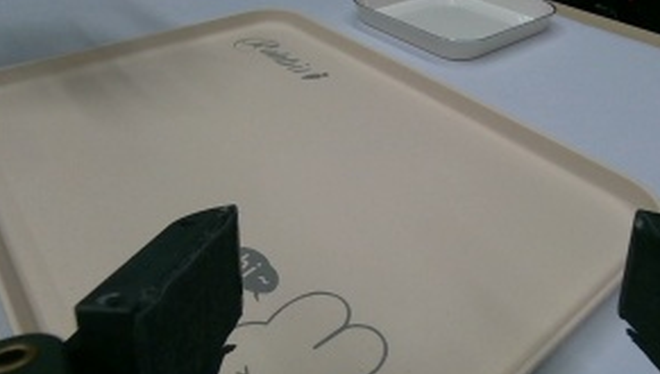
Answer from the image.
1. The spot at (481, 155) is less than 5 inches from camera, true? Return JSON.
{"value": false}
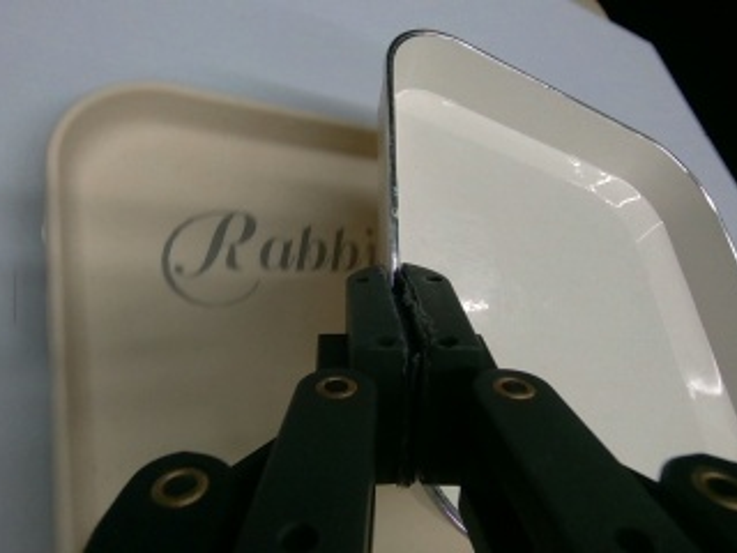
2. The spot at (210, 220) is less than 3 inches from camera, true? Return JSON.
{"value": false}
